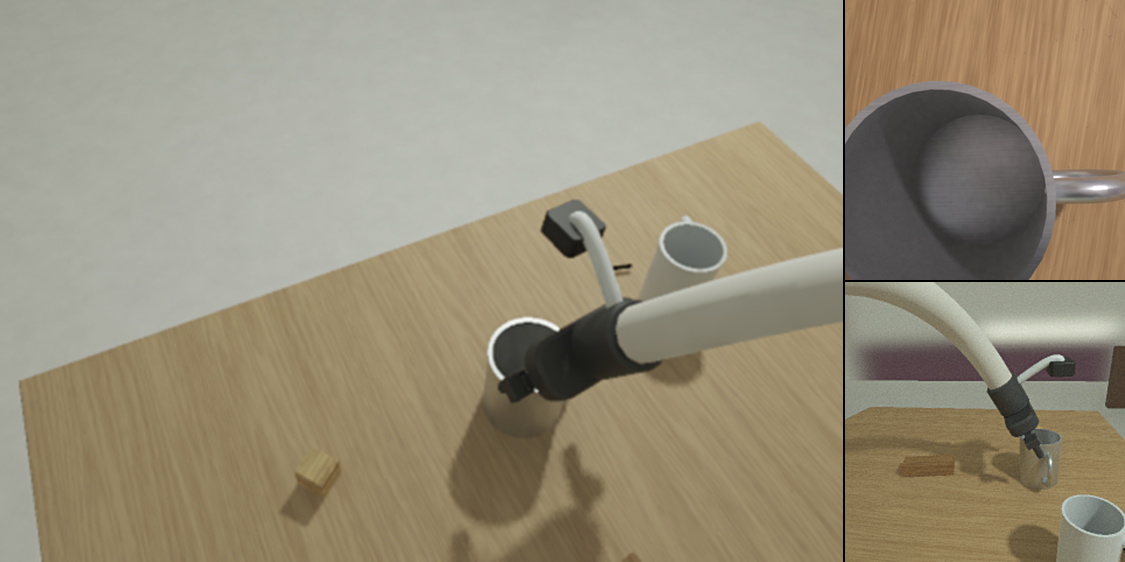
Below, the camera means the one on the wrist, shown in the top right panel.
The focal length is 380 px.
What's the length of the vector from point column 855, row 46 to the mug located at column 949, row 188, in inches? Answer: about 4.3 in
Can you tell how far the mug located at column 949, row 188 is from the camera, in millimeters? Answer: about 228 mm
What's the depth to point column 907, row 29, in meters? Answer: about 0.238 m
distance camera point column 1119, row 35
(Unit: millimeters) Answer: about 220 mm
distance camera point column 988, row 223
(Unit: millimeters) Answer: about 224 mm
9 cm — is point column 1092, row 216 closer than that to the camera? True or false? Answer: false
